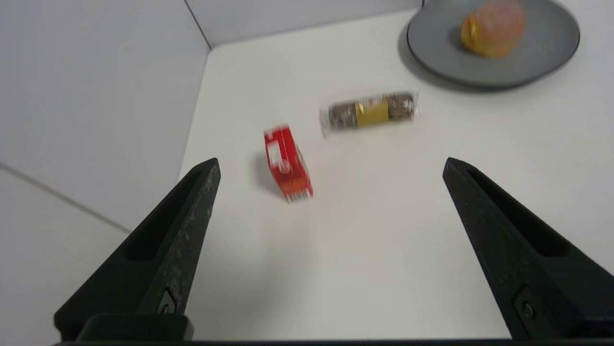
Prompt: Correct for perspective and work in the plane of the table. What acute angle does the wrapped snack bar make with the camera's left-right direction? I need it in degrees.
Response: 6

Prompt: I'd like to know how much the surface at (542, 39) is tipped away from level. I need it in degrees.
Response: 10

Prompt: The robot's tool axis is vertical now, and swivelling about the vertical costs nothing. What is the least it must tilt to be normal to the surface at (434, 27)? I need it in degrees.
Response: 15

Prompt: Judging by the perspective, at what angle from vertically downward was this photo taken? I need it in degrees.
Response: 33

